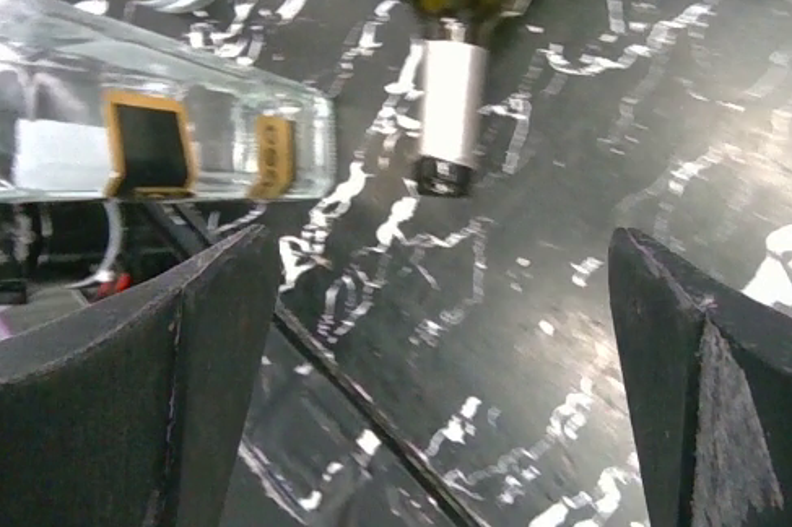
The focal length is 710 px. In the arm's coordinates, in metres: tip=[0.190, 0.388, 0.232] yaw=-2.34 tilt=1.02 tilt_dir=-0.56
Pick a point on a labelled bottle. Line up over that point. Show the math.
Labelled bottle: at (21, 103)
Going straight down, the gripper lands at: (589, 240)
Offset right in the picture ≈ -0.147 m
Offset up in the picture ≈ 0.043 m
Picture right, in the arm's axes = (cos(yaw), sin(yaw)) = (cos(-2.34), sin(-2.34)) = (-0.696, -0.718)
Picture up, in the arm's axes = (-sin(yaw), cos(yaw)) = (0.718, -0.696)
Move = offset right * picture right + offset up * picture up = -0.147 * (-0.696, -0.718) + 0.043 * (0.718, -0.696) = (0.133, 0.076) m
Goal = tip + move = (0.190, 0.388) + (0.133, 0.076) = (0.323, 0.464) m
Distance to move = sqrt(0.133^2 + 0.076^2) = 0.153 m
Already lined up (within 0.02 m)? 0.153 >= 0.02, so no
